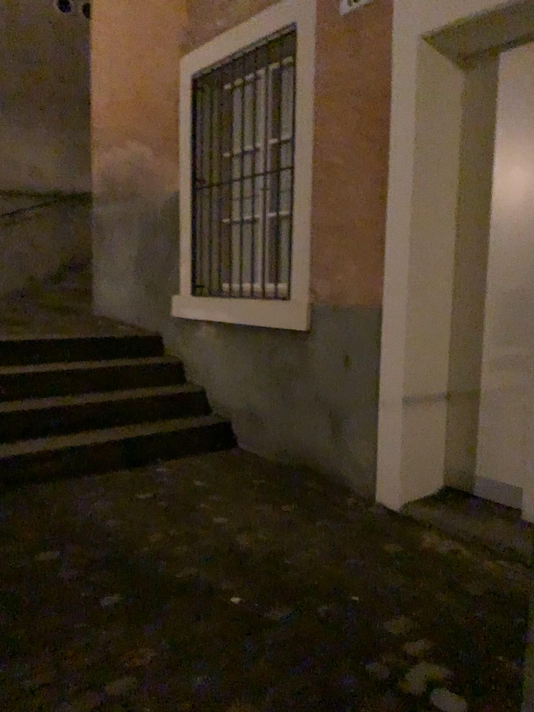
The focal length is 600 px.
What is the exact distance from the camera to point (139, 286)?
4520 mm

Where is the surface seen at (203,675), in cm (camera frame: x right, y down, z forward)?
(-16, 83, 151)

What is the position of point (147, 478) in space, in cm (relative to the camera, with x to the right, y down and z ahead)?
(-61, 67, 304)

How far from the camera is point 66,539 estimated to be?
7.53ft

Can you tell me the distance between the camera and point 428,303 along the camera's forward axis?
108 inches

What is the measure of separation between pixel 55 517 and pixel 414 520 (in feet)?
5.01

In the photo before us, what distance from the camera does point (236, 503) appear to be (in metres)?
2.73

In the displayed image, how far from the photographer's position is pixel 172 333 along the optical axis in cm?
423

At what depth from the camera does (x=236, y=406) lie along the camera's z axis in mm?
3676

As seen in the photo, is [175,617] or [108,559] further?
[108,559]

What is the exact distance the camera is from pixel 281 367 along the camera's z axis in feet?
10.9

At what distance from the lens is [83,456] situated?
3.15 m

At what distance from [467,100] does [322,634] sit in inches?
88.5

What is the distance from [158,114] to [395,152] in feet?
8.35

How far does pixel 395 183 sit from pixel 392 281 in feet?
1.38

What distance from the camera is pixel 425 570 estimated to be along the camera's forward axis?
6.99ft

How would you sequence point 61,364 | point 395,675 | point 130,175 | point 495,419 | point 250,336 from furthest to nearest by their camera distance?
point 130,175, point 61,364, point 250,336, point 495,419, point 395,675

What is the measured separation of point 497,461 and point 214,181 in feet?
8.31

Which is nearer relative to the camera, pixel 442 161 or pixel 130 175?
pixel 442 161

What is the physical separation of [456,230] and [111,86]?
3.12 metres

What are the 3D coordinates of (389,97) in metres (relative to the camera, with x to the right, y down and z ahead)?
(0.53, -1.09, 2.58)

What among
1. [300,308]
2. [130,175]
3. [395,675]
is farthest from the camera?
[130,175]

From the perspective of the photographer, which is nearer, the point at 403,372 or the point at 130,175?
the point at 403,372
